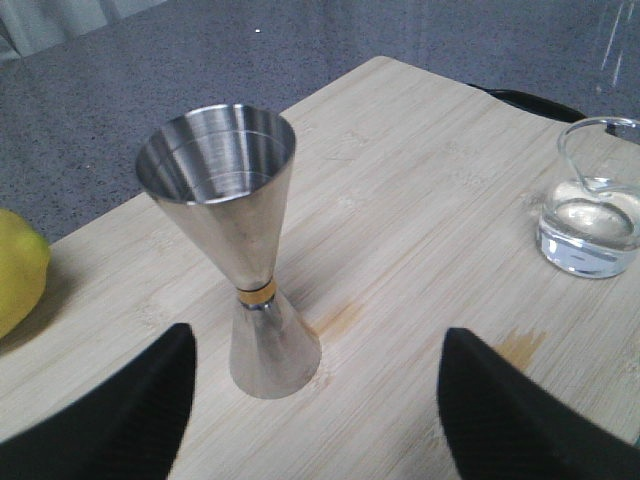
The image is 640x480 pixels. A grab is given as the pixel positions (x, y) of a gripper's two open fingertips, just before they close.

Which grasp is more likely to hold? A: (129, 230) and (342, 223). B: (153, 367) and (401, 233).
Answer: A

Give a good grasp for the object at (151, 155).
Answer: [[127, 251], [337, 194]]

